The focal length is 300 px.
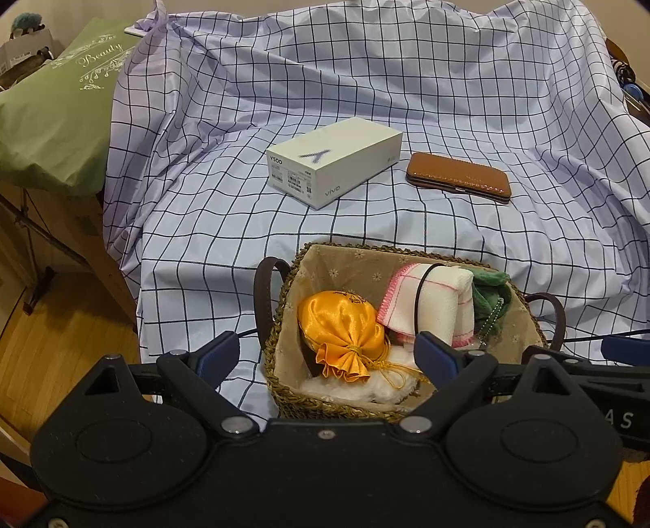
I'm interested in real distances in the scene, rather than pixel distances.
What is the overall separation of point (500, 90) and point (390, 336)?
55.8 cm

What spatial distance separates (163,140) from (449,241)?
17.69 inches

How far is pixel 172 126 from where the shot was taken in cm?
43.3

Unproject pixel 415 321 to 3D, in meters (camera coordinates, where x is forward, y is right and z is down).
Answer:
(0.244, 0.073, 0.046)

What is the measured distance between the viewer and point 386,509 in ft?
0.124

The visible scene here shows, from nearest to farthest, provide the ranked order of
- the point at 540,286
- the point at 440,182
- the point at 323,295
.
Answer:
the point at 323,295 < the point at 540,286 < the point at 440,182

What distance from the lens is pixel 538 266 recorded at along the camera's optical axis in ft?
0.984

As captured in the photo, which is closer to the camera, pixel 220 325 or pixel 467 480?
pixel 467 480

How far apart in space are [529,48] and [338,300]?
64.7cm

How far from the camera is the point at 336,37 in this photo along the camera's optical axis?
477 millimetres

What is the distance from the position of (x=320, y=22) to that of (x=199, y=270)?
521 mm

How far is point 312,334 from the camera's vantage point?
0.768ft

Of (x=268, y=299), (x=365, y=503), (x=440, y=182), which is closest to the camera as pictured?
(x=365, y=503)

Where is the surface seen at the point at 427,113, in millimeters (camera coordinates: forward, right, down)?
(545, 206, -314)

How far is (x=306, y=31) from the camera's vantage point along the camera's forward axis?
46.2cm

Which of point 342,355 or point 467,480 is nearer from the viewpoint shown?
point 467,480

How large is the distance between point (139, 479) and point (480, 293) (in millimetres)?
286

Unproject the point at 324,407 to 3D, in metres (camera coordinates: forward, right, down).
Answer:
(0.175, -0.002, 0.089)

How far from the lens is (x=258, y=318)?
213 millimetres

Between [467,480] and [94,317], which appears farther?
[94,317]

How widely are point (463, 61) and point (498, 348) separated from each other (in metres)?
0.554

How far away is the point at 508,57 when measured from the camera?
42.4 centimetres

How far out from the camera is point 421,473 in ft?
0.149
